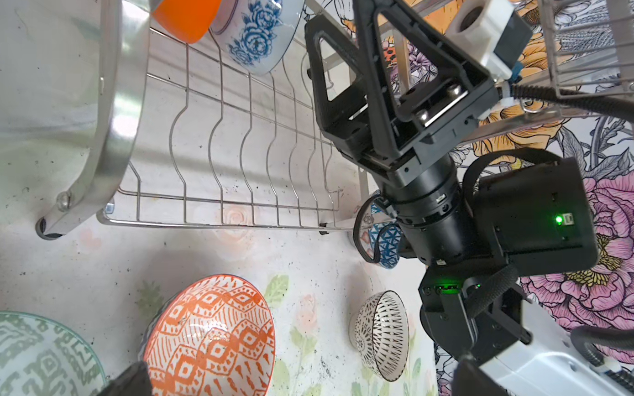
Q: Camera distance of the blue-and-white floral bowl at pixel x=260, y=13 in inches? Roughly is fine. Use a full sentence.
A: The photo places the blue-and-white floral bowl at pixel x=260, y=13 at a depth of 9 in.
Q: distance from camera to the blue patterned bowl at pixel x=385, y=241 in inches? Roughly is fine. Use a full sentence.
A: The estimated depth of the blue patterned bowl at pixel x=385, y=241 from the camera is 18 in.
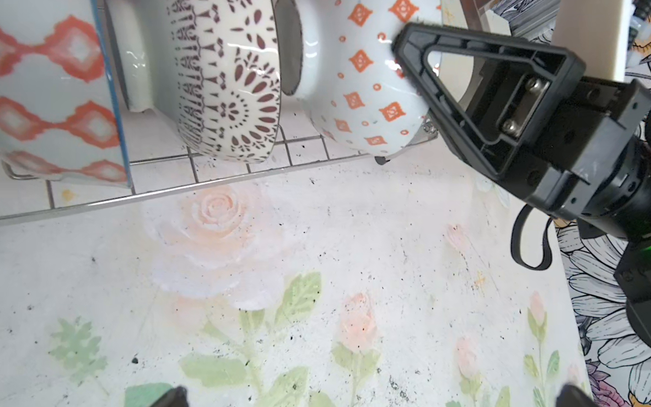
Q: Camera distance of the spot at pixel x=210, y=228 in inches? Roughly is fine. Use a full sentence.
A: The photo places the spot at pixel x=210, y=228 at a depth of 11 in.
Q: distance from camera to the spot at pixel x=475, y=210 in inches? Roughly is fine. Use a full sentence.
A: The estimated depth of the spot at pixel x=475, y=210 from the camera is 19 in.
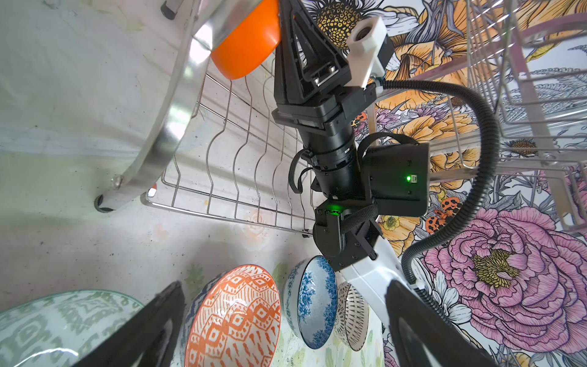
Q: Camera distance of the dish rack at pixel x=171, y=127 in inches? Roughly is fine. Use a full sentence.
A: The photo places the dish rack at pixel x=171, y=127 at a depth of 4 in.
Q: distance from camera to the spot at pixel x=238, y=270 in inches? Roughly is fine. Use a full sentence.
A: The estimated depth of the spot at pixel x=238, y=270 from the camera is 9 in.
